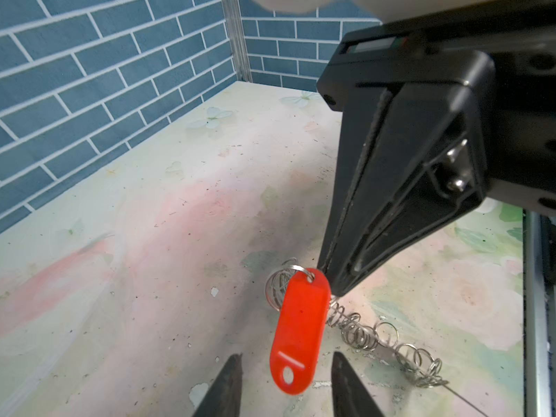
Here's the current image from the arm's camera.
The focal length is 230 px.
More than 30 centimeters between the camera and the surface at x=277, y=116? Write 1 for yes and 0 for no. 1
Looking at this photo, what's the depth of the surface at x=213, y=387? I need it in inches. 2.9 inches
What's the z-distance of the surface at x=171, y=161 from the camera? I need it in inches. 18.8 inches
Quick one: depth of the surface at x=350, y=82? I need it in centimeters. 10.2 centimeters
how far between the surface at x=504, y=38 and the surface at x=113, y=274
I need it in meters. 0.394 meters
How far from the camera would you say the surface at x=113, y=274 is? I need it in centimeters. 31.3 centimeters
